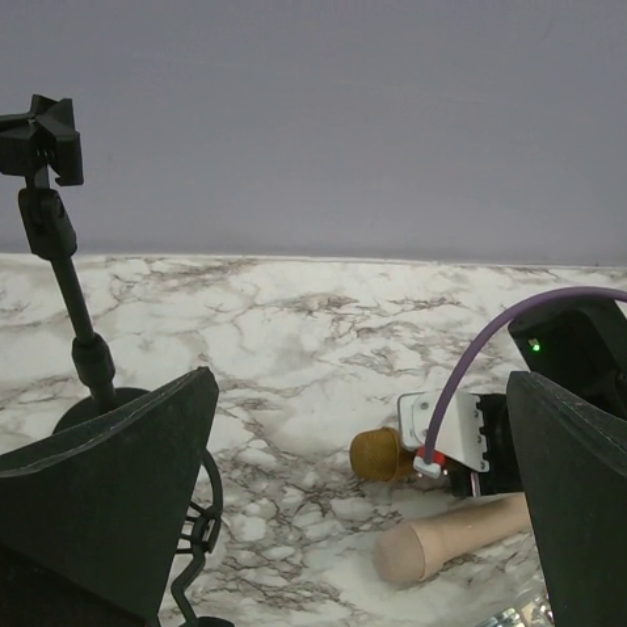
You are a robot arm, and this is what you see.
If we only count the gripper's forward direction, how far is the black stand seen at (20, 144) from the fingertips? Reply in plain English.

The along-axis distance from the fingertips to the black stand seen at (20, 144) works out to 0.14m.

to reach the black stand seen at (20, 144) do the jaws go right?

No.

